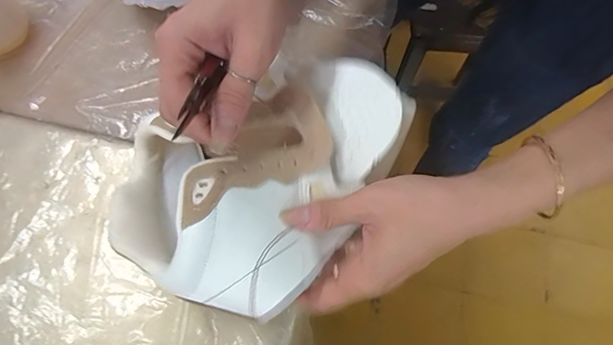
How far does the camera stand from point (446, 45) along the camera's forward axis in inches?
28.22

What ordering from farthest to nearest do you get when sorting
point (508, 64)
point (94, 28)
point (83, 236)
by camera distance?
point (508, 64), point (94, 28), point (83, 236)

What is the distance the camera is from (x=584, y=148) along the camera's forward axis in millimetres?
244

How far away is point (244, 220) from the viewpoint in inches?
9.85

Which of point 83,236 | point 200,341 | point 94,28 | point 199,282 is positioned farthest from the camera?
point 94,28

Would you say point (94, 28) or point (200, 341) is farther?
point (94, 28)

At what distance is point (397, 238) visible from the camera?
0.794 feet

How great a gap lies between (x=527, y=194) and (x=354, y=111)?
0.409ft

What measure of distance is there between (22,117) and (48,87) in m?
0.034

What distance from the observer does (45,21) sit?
1.278 ft

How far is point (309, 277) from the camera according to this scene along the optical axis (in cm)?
25.0

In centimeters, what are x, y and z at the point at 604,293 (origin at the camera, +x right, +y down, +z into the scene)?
(75.0, 30.5, 104.4)

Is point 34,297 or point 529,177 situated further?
point 34,297

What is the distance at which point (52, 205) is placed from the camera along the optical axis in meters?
0.323

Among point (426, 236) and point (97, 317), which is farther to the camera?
point (97, 317)

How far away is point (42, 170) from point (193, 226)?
17.8 centimetres

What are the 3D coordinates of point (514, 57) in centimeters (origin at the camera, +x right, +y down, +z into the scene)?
(22.9, -12.6, 45.6)

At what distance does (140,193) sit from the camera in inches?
11.54

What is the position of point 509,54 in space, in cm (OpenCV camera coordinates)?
(22.6, -13.0, 45.9)

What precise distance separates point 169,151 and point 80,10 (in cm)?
18.2

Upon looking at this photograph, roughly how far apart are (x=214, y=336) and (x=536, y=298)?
0.990 metres

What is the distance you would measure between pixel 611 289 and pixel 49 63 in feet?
4.182

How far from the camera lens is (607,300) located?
40.95 inches
